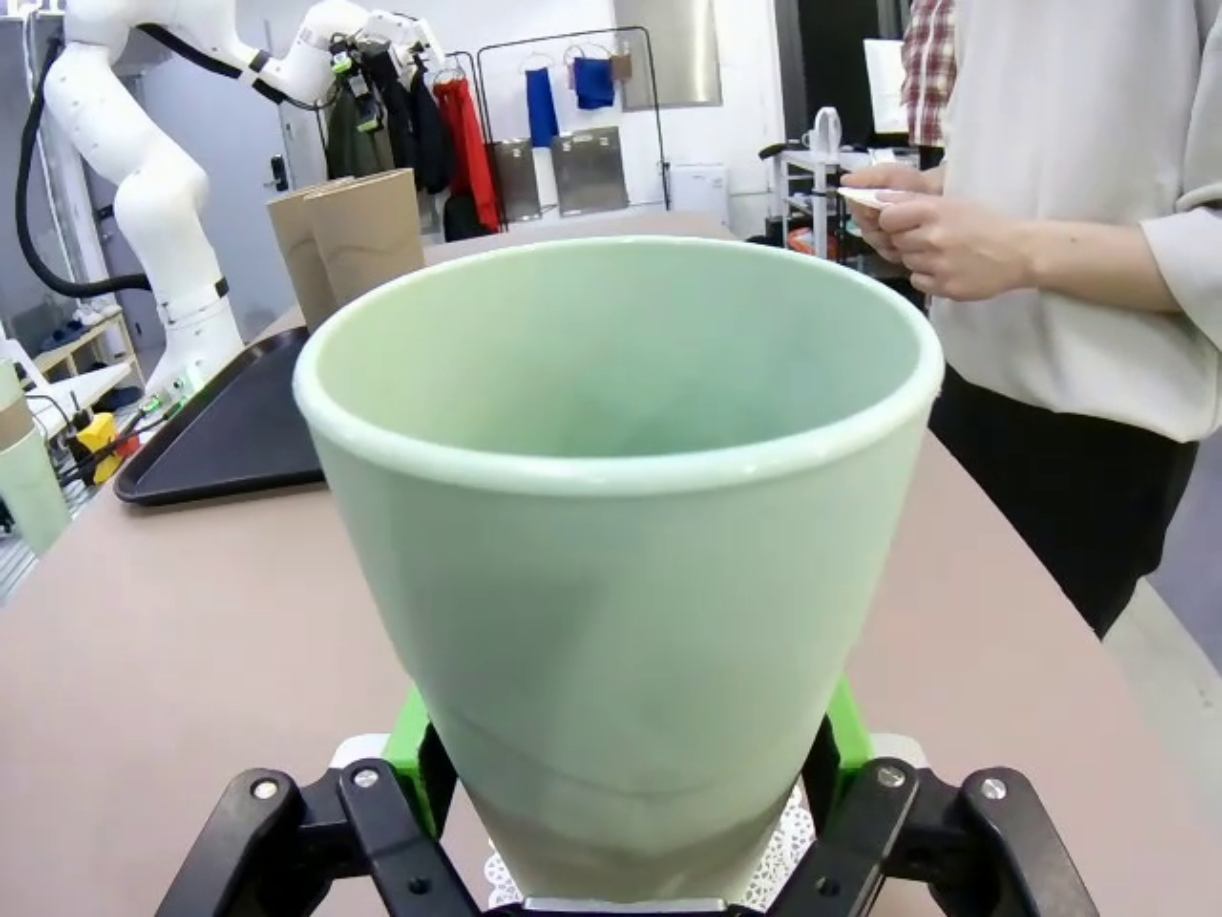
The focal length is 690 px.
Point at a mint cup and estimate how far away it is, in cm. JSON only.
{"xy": [569, 514], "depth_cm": 5.9}
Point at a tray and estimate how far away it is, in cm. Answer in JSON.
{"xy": [239, 438], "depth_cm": 47.8}
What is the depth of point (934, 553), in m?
0.280
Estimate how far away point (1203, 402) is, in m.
0.394
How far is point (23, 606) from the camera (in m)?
0.318
